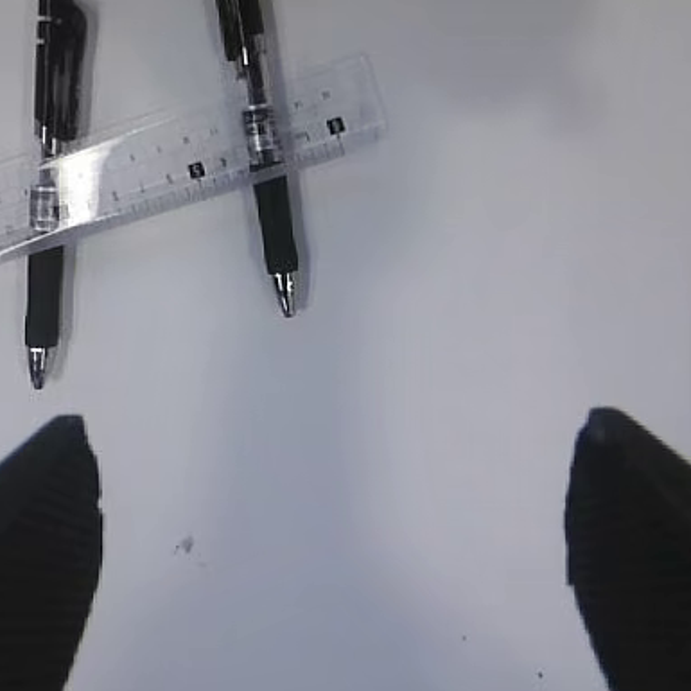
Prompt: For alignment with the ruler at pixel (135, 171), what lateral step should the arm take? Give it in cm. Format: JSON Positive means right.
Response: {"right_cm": -6.2}

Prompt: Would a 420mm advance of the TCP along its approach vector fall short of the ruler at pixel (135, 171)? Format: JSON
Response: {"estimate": false}

